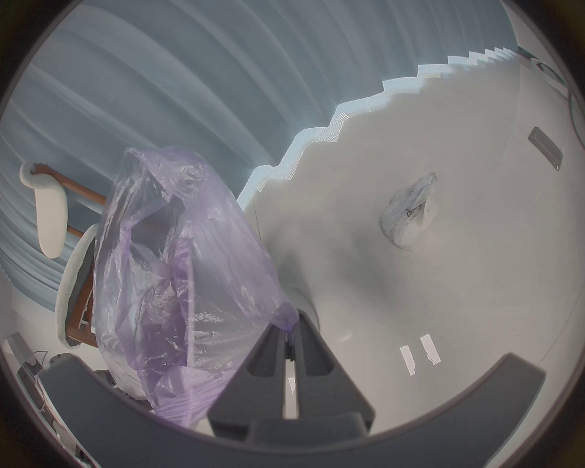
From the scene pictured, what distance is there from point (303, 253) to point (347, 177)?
0.682 ft

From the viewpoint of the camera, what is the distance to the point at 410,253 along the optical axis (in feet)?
0.72

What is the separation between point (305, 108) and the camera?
1.322 feet

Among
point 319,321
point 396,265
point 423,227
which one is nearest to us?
point 423,227

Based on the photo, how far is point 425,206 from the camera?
0.537ft

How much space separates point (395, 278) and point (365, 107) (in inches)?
21.57

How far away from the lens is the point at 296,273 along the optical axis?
1.097 ft

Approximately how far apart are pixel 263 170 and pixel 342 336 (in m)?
0.55

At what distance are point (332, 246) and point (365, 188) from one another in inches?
5.69

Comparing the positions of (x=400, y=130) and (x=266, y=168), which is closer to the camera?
(x=400, y=130)

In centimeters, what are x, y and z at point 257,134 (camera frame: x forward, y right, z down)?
(40.2, -9.7, -28.4)

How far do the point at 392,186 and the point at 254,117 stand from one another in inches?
15.76

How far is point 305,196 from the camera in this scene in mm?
400

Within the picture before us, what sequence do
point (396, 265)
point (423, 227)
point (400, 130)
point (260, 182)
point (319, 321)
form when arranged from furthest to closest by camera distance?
point (260, 182) > point (400, 130) > point (319, 321) > point (396, 265) > point (423, 227)

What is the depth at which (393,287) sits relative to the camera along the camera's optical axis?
216 mm

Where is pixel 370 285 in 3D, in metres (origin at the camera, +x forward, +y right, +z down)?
(0.239, 0.131, 0.085)

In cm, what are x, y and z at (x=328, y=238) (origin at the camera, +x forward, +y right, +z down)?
(32.3, 7.6, 0.9)

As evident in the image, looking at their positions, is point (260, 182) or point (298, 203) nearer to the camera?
point (298, 203)

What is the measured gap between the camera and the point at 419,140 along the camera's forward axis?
0.907ft

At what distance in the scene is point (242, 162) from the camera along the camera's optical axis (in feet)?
1.73

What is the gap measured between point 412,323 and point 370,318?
6.5cm

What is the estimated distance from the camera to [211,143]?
0.43m

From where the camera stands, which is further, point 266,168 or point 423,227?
point 266,168
